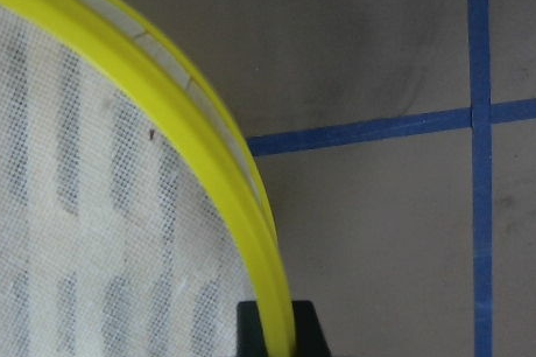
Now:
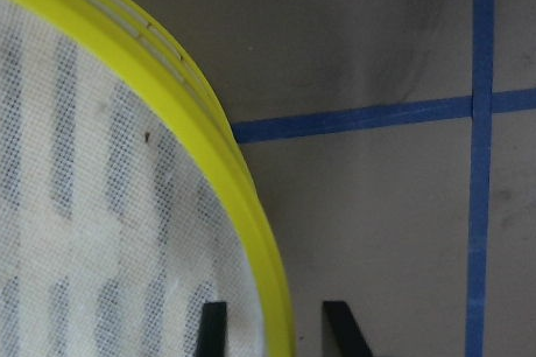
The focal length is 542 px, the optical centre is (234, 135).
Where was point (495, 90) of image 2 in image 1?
[494, 101]
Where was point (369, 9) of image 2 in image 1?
[369, 30]
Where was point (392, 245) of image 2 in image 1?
[398, 251]
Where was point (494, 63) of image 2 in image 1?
[491, 76]
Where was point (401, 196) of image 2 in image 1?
[406, 204]
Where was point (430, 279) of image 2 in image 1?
[437, 283]
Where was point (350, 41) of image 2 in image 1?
[351, 59]
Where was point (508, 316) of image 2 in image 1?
[516, 319]
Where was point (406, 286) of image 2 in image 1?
[413, 290]
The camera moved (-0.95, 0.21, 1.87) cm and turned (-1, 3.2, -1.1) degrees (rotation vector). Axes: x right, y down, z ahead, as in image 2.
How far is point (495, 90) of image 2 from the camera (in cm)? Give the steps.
Same point in image 1: (494, 101)
Lens distortion: small
With the camera's turn undone = (494, 101) rotated by (1, -3.2, 1.1) degrees = (459, 97)
Shift in x = 459 - 495 = -36 px
Pixels from centre = 459 - 234 = 225 px
Depth = (focal length * move right - pixels from centre * move ahead) / shift = (542 * (-0.95) - 225 * 1.87) / (-36) = (-514.9 - 420.75) / (-36) = -935.65 / (-36) = 26.0 cm
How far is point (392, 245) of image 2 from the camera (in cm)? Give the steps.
Same point in image 1: (398, 251)
Lens distortion: small
With the camera's turn undone = (398, 251) rotated by (1, -3.2, 1.1) degrees = (363, 242)
Shift in x = 363 - 392 = -29 px
Pixels from centre = 363 - 234 = 129 px
Depth = (focal length * move right - pixels from centre * move ahead) / shift = (542 * (-0.95) - 129 * 1.87) / (-29) = (-514.9 - 241.23) / (-29) = -756.13 / (-29) = 26.1 cm
